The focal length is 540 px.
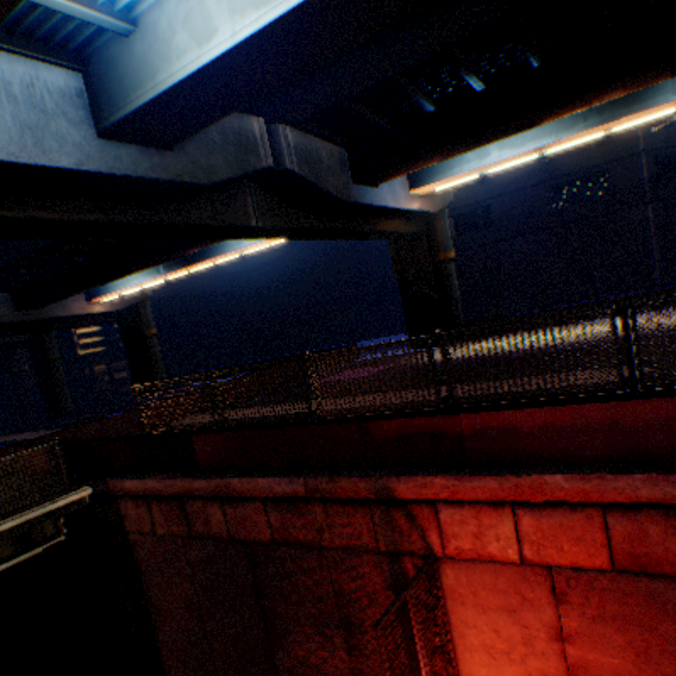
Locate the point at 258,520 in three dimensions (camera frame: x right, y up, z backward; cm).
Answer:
(-162, -374, -1056)

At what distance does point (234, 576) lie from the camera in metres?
11.2

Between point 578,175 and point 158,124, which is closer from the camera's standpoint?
point 158,124

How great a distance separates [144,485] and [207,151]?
349 inches

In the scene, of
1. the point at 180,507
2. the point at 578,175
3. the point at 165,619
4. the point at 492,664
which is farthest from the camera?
the point at 578,175

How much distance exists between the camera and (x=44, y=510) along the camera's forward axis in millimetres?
12026

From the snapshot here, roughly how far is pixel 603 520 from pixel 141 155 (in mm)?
12030

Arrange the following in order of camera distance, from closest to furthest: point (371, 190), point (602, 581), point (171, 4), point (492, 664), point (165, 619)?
point (602, 581) → point (492, 664) → point (171, 4) → point (165, 619) → point (371, 190)

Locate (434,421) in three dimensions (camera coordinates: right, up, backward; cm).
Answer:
(151, -135, -855)

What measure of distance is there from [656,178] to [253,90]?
107 feet

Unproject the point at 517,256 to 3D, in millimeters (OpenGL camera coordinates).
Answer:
(12418, 5399, -39296)

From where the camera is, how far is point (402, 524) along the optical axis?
8847 mm

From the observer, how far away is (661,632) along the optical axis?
708 cm

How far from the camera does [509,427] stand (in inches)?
314

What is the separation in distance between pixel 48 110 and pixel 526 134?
1845cm

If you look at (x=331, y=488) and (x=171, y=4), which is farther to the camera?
(x=171, y=4)

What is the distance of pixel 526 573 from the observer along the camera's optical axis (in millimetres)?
7931

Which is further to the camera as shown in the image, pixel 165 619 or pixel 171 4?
pixel 165 619

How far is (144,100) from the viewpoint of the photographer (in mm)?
11204

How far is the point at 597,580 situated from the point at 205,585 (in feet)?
27.2

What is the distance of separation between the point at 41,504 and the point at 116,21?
1031 cm

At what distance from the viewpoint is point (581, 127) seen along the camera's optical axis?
22335mm

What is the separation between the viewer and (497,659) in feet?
27.4
